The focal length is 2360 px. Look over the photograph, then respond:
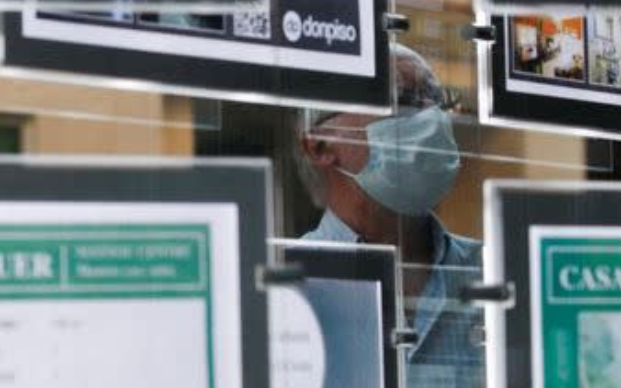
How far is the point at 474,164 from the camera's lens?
3992 millimetres

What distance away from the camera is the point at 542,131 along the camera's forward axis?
408 centimetres

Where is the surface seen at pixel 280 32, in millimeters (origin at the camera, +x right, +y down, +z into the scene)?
(-50, -266, 3876)

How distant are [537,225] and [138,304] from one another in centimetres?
80

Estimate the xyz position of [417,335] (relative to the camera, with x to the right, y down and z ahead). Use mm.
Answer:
(182, 239, 3986)

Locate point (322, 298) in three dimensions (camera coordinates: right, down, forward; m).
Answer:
(0.02, 0.17, 3.88)

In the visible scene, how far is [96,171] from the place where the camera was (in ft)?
11.3

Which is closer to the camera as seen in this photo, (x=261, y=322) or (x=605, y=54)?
(x=261, y=322)

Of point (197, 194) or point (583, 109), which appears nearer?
point (197, 194)

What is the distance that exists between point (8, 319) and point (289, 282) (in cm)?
49

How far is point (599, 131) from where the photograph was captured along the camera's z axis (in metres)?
4.16

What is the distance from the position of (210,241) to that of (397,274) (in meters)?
0.59

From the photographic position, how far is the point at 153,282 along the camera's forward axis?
3.44 meters

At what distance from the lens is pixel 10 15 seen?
11.5 feet

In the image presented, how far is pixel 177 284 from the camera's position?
3.45 m

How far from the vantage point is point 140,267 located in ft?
11.3

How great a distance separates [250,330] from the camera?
3492 mm

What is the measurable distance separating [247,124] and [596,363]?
0.71 metres

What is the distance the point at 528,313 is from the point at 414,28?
55 centimetres

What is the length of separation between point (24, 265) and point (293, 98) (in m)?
0.66
